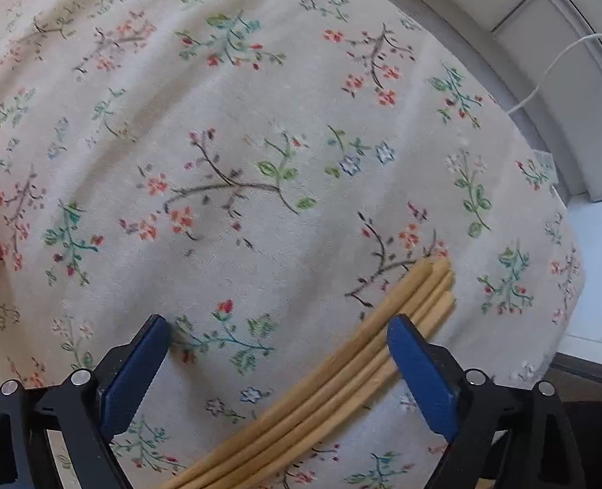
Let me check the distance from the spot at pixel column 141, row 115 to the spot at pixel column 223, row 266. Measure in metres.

0.079 m

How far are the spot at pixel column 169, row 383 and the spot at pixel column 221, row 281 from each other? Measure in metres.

0.052 m

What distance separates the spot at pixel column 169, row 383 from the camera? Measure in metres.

0.105 m

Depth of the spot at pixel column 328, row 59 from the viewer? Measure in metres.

0.120 m

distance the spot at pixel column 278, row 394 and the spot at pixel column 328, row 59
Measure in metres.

0.157 m

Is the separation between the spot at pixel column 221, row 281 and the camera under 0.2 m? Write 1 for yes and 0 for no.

1

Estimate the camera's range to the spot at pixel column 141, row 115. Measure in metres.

0.106 m

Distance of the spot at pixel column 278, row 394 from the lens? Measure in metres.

0.111 m

